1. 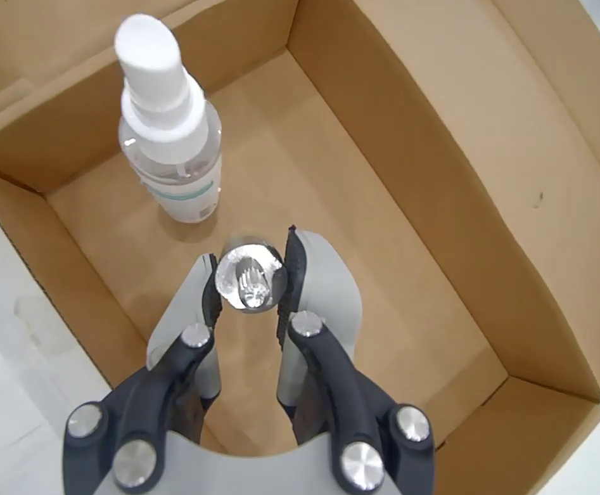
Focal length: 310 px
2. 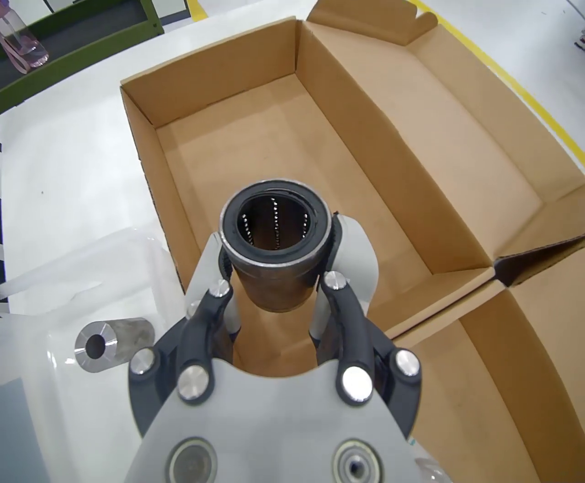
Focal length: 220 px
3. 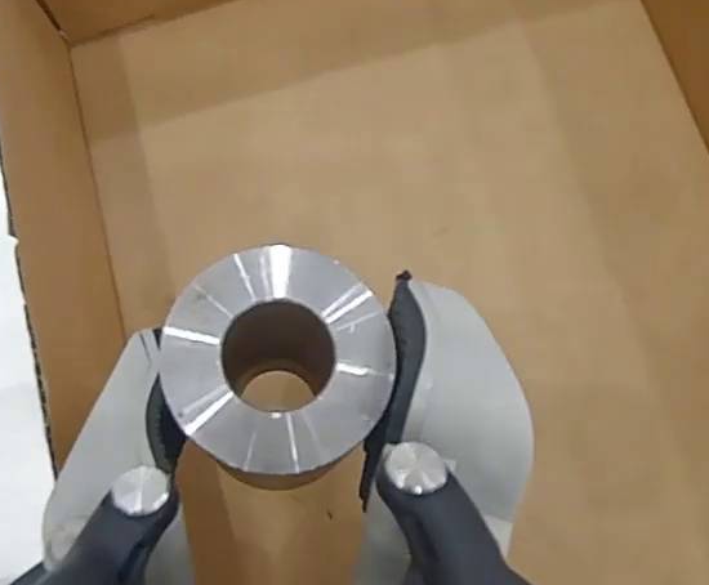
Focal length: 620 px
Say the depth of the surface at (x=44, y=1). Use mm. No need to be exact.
197 millimetres
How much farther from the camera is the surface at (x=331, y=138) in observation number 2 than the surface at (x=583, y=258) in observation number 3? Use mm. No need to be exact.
56 millimetres
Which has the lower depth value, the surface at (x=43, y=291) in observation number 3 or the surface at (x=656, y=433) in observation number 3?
the surface at (x=43, y=291) in observation number 3
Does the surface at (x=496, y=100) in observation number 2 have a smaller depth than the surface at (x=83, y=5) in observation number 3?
no
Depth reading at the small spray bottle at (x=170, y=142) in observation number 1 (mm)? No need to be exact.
93 millimetres
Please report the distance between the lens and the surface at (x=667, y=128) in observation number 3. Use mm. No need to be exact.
213 millimetres
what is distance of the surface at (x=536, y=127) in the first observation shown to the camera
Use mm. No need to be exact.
237 millimetres
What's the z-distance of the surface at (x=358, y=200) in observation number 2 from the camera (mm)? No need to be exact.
235 millimetres
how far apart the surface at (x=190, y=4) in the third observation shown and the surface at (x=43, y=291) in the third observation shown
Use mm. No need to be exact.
129 millimetres
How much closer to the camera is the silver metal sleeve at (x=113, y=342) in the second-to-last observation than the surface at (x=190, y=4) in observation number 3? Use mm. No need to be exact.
56 millimetres
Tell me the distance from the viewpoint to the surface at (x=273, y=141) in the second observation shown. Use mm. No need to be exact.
260 millimetres
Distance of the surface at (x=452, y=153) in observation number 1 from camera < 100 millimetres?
no
